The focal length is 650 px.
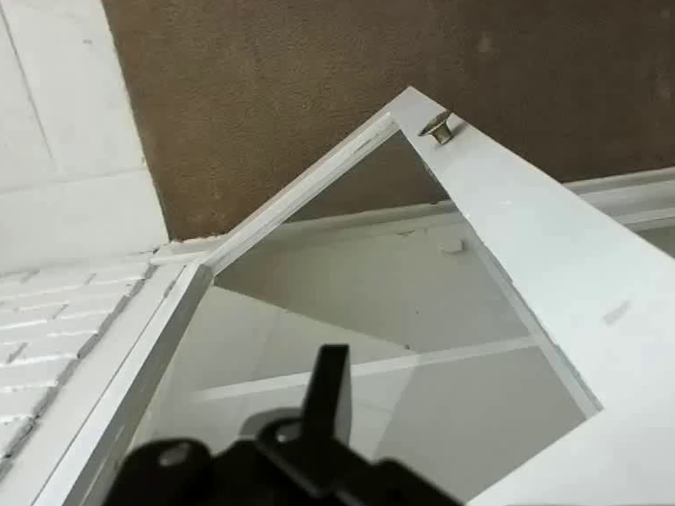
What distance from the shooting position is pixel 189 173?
1.213 m

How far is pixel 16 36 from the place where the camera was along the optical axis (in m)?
1.146

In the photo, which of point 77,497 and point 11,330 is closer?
point 77,497

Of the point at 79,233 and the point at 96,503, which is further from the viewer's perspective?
the point at 79,233

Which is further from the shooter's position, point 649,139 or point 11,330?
point 649,139

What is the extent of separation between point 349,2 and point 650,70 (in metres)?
0.556

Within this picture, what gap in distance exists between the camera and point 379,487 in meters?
0.090

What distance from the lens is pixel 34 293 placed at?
1.130 m

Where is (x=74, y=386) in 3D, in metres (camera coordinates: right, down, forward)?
(-0.300, 0.155, 0.779)

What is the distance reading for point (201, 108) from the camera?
117.6 centimetres

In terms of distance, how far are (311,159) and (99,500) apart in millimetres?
731

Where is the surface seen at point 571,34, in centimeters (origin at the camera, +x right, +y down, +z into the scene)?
(41.4, -38.7, 112.8)

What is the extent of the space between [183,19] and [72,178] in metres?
0.346

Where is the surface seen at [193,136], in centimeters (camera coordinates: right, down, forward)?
(-25.1, -20.4, 119.2)

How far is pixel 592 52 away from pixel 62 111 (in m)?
0.931

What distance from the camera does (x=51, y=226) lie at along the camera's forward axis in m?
1.245

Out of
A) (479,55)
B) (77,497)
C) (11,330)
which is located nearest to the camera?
(77,497)

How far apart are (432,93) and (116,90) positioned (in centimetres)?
54.5

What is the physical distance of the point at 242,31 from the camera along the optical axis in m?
1.137

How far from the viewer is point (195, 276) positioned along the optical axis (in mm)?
1101

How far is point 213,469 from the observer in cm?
11.1

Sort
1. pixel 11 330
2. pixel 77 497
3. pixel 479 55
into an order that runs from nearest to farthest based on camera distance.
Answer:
pixel 77 497
pixel 11 330
pixel 479 55

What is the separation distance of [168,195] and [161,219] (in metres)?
0.048
